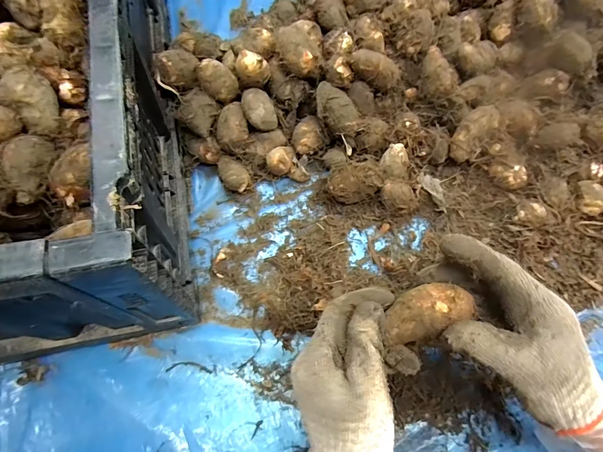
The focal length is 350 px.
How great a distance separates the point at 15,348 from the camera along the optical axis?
0.995ft

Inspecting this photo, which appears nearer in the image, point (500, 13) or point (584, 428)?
point (584, 428)

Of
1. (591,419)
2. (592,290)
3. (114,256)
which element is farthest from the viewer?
(592,290)

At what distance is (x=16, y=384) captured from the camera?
0.331m

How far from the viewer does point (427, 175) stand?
0.393 meters

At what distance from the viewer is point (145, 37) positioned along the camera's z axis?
0.393m

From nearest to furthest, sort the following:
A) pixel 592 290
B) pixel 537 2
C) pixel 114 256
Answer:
1. pixel 114 256
2. pixel 592 290
3. pixel 537 2

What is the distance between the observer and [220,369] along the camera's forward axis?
0.343 m

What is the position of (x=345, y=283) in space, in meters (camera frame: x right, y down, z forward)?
(0.045, 0.058, 0.353)

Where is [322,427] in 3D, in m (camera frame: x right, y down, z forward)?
(0.014, 0.133, 0.231)

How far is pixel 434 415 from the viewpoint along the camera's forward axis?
32.5cm

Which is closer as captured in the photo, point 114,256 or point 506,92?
point 114,256

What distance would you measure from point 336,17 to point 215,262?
12.29 inches

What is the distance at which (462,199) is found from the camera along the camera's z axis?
39.4 cm

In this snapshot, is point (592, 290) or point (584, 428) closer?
point (584, 428)

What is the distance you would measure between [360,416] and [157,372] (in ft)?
0.699

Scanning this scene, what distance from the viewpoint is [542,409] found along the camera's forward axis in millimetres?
235

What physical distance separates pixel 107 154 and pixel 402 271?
11.49 inches

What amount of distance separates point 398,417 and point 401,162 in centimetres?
25.5

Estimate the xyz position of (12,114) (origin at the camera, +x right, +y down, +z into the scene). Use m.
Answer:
(-0.237, -0.092, 0.296)

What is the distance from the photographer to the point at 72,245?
0.153 meters

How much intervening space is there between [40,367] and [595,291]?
54.7cm

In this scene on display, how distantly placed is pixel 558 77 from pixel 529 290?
0.294 metres
